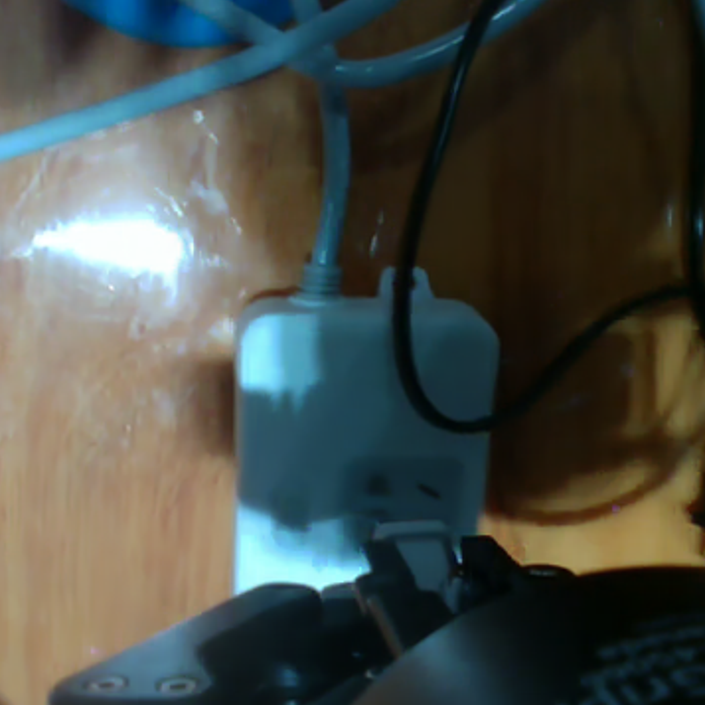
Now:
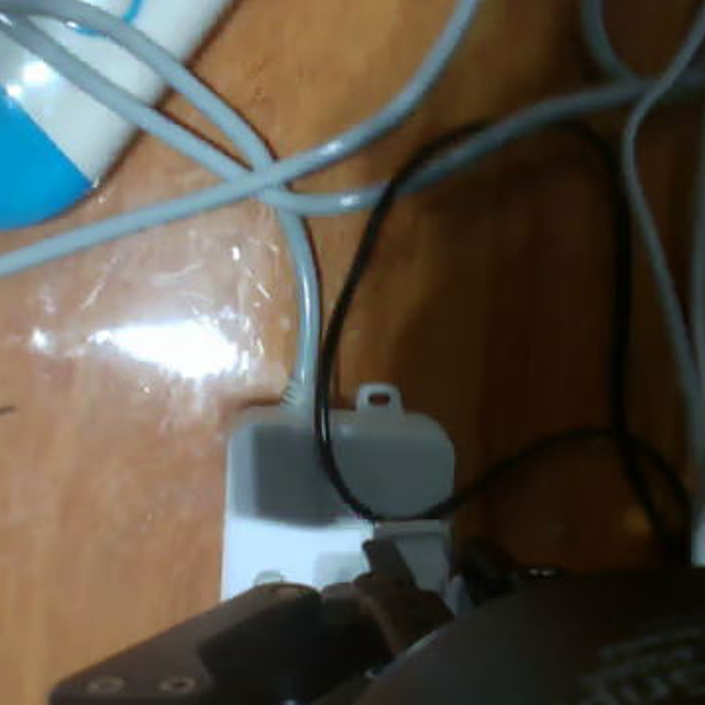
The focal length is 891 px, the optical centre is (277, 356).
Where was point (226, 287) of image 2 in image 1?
[191, 160]
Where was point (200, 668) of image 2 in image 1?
on the gripper
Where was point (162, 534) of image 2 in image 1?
[144, 445]
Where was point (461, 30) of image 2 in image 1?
out of view
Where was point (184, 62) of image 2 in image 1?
out of view
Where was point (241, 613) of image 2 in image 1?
on the gripper
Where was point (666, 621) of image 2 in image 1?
on the gripper
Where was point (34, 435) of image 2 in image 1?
out of view
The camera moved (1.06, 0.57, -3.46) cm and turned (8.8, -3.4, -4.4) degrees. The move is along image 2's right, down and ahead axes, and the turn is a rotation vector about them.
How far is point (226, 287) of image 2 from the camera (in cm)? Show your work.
Match in image 1: (191, 160)
Lens distortion: small
With the camera's turn undone = (191, 160) rotated by (-8.8, 3.4, 4.4) degrees = (255, 296)
Parallax in x = 255 - 226 = 29 px
Pixels from centre = 255 - 277 = -22 px
Depth = (focal length * move right - pixels from centre * move ahead) / parallax = (891 * 1.06 - (-22) * (-3.46)) / 29 = (944.46 - 76.12) / 29 = 868.34 / 29 = 29.9 cm
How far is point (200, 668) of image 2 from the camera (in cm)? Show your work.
Match in image 1: it moves with the camera, so can't triangulate
Depth by eye: about 11.0 cm
